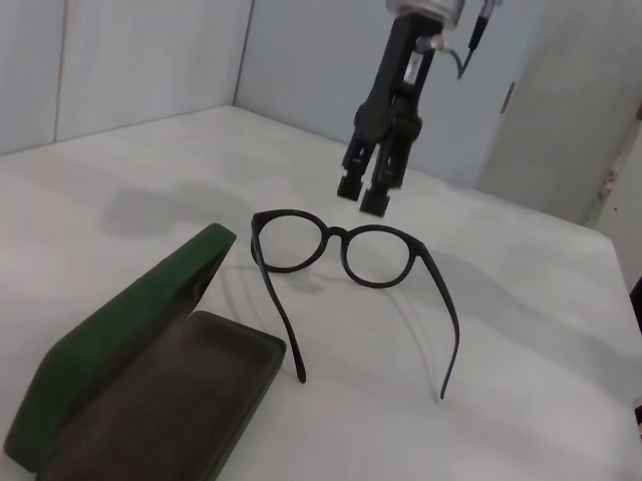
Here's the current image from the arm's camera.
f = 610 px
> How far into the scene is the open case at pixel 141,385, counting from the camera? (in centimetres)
33.6
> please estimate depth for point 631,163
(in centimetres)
175.7
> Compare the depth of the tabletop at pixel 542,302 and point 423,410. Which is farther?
tabletop at pixel 542,302
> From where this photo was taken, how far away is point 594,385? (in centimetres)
46.5
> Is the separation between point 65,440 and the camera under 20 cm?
no
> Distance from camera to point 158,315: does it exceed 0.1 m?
yes
